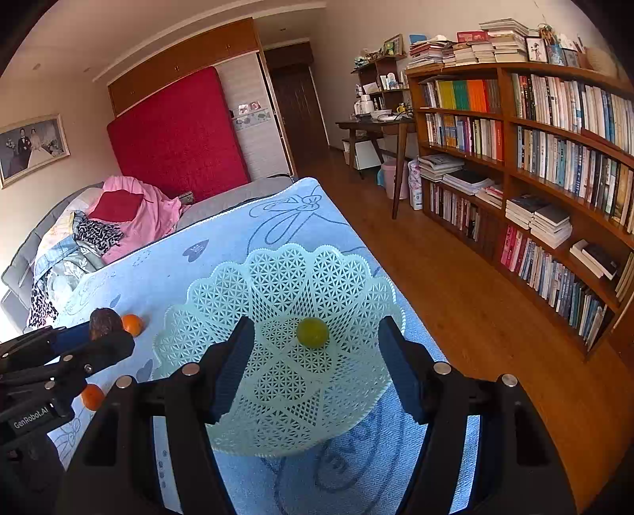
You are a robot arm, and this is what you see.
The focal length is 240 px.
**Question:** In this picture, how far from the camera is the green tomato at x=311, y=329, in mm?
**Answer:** Roughly 208mm.

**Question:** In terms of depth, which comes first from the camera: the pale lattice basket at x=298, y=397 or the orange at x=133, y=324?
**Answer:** The pale lattice basket.

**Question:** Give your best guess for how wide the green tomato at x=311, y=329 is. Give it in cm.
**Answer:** Roughly 2.9cm.

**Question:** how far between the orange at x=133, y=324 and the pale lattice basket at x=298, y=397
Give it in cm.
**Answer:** Roughly 27.5cm.

